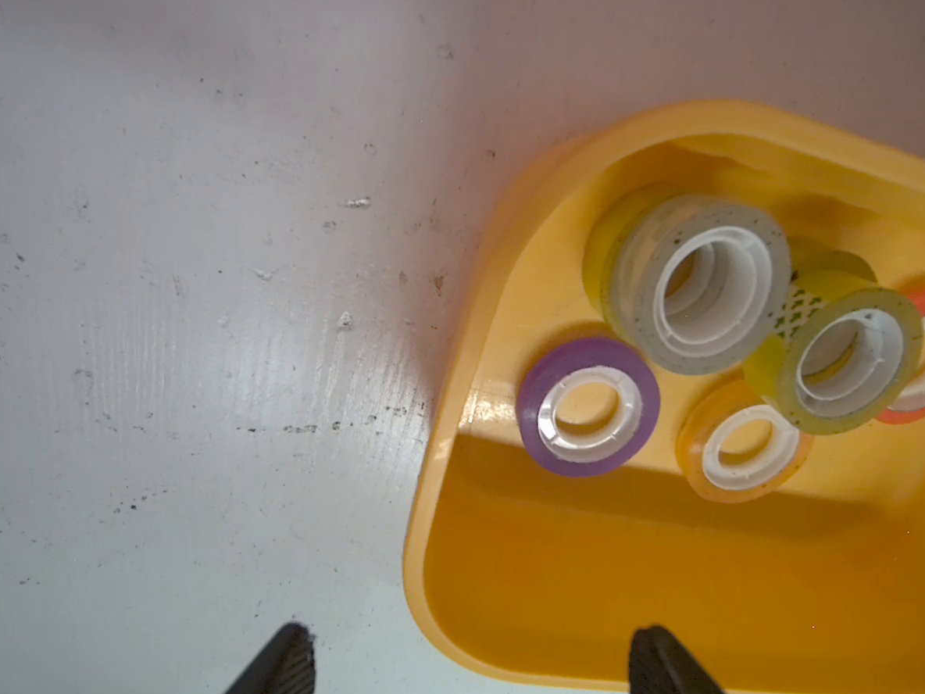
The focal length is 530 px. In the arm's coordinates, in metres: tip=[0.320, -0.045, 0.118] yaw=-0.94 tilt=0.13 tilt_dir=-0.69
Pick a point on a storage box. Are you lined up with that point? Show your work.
Storage box: pixel (691, 588)
Going straight down, the gripper lands at: (445, 499)
Error right in the image ≈ 0.105 m
Error up in the image ≈ -0.085 m
Image right, in the arm's axes = (cos(yaw), sin(yaw)) = (cos(-0.94), sin(-0.94)) = (0.590, -0.808)
Image up, in the arm's axes = (-sin(yaw), cos(yaw)) = (0.808, 0.590)
Move = error right × image right + error up × image up = 0.105 × (0.590, -0.808) + (-0.085) × (0.808, 0.590) = (-0.007, -0.135) m
New position = tip + move = (0.320, -0.045) + (-0.007, -0.135) = (0.313, -0.180) m
Length of the move = √((-0.007)² + (-0.135)²) = 0.135 m
Lined up (within 0.02 m)? 0.135 ≥ 0.02, so no
